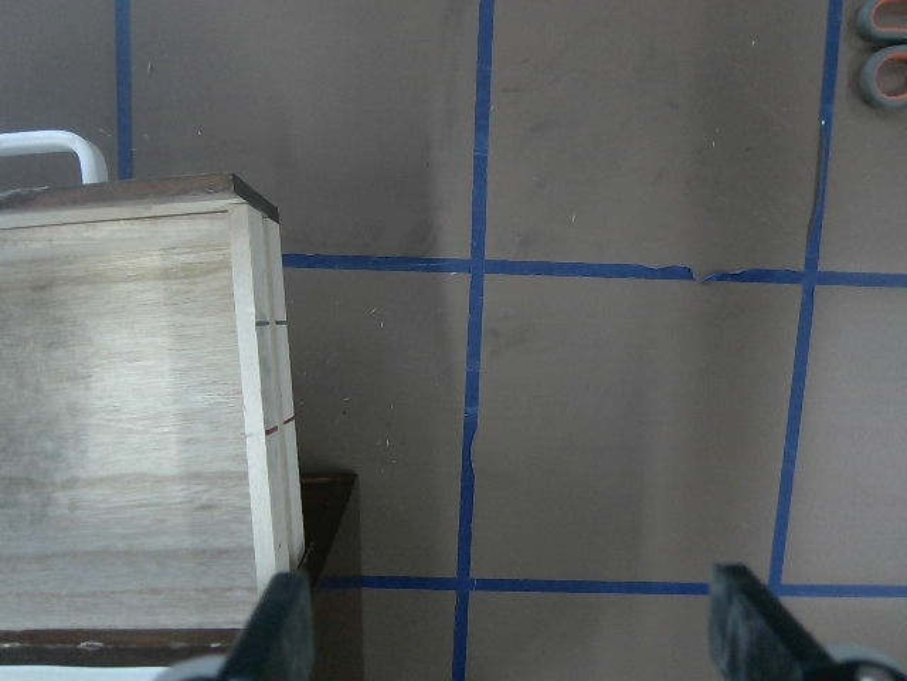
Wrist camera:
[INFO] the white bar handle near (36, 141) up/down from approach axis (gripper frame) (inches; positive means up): 5.5
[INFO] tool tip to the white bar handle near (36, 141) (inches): 12.3
